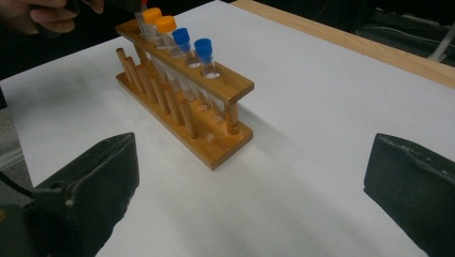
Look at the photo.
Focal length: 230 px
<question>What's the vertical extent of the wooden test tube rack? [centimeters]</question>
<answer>8.6</answer>
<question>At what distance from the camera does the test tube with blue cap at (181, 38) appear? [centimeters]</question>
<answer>23.1</answer>
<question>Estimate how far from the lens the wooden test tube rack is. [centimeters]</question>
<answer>27.2</answer>
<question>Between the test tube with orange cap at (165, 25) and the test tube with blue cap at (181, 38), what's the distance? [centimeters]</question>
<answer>3.0</answer>
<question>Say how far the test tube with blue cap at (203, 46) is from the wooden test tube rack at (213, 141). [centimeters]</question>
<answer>10.9</answer>
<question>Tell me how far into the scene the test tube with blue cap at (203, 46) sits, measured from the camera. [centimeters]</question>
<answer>21.1</answer>
